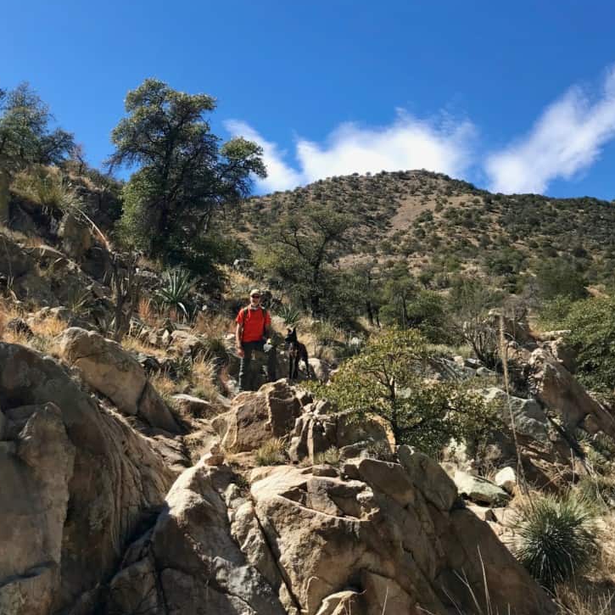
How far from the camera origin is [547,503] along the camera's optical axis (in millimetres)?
6286

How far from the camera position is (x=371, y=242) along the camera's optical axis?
5523cm

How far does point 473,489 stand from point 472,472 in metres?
1.18

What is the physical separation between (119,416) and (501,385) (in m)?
9.31

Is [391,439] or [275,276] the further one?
[275,276]

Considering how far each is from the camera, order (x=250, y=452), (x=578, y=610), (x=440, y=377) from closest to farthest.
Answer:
(x=578, y=610)
(x=250, y=452)
(x=440, y=377)

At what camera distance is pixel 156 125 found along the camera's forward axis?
2061 centimetres

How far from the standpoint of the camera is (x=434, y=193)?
7068cm

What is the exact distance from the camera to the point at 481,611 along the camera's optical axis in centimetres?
472

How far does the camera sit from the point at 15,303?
26.6ft

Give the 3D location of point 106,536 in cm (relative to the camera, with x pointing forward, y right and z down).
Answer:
(390, -146, 166)

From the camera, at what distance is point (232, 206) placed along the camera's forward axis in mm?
22280

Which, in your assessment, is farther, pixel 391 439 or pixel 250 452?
pixel 391 439

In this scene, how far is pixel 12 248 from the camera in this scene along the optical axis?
419 inches

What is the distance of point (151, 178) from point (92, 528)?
61.1 feet

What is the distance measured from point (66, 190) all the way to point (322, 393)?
17268 mm

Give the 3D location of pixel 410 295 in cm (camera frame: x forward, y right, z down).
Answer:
(2983, 571, -66)

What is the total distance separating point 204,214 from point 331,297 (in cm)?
650

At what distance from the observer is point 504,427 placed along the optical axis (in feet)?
31.5

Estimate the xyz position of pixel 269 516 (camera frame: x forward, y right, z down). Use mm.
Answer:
(4426, -314, 1712)

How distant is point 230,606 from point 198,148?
774 inches

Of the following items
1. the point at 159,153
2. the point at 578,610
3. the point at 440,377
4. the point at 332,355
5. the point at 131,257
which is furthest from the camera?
the point at 159,153

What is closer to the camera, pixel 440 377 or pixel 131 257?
pixel 131 257
